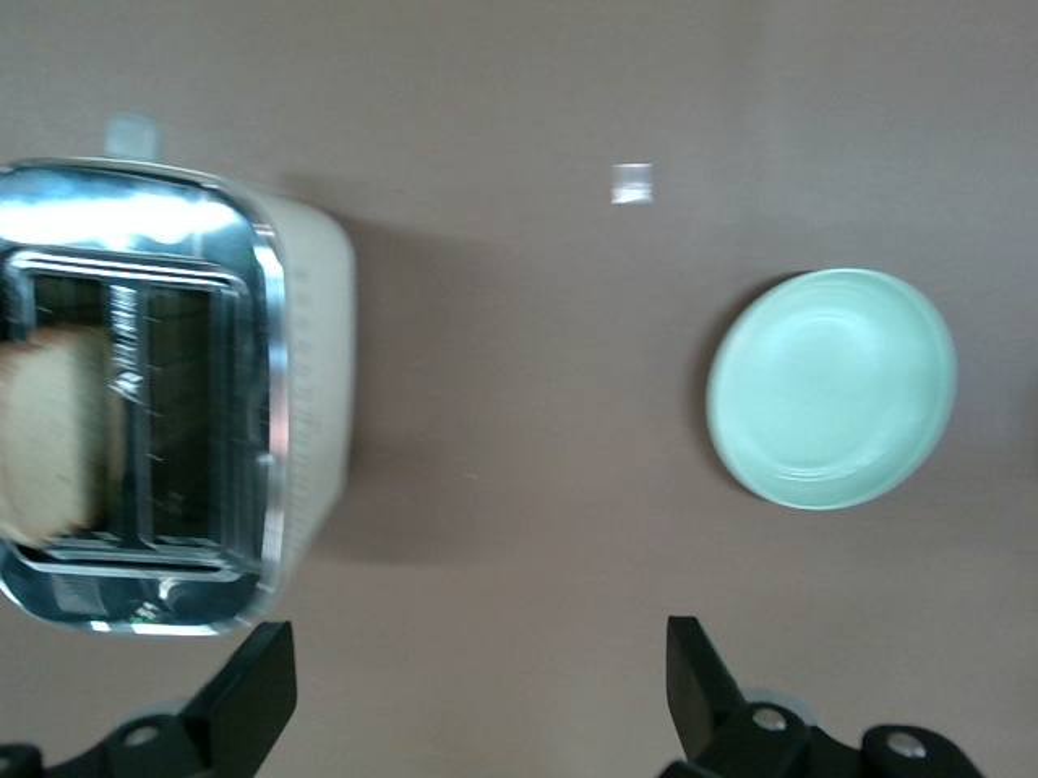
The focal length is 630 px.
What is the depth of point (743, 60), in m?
0.47
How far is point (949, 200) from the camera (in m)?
0.50
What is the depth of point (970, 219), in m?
0.50
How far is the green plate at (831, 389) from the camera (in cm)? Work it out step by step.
True span ≈ 20.6 cm
Edge pixels: (707, 389), (954, 389)
Span in the image = 954 - 707 = 247 px
Distance from the camera = focal length * true span / span in the image = 630 * 20.6 / 247 = 52.5 cm
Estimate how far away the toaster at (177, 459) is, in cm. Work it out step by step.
True span ≈ 24.3 cm
Edge pixels: (177, 169), (177, 634)
Span in the image = 634 - 169 = 465 px
Distance from the camera = focal length * true span / span in the image = 630 * 24.3 / 465 = 32.9 cm
